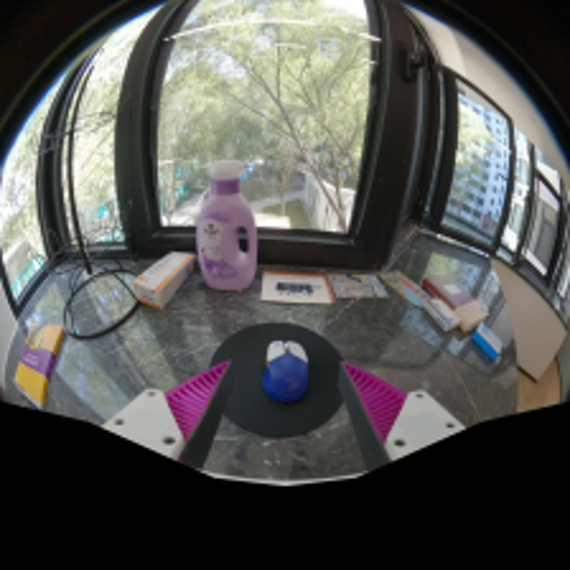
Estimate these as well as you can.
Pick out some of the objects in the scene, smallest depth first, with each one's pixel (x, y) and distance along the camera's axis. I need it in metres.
1. round black mouse pad: [248, 405]; 0.278 m
2. blue and white mouse: [286, 377]; 0.279 m
3. white and orange box: [156, 286]; 0.395 m
4. purple detergent bottle: [222, 263]; 0.448 m

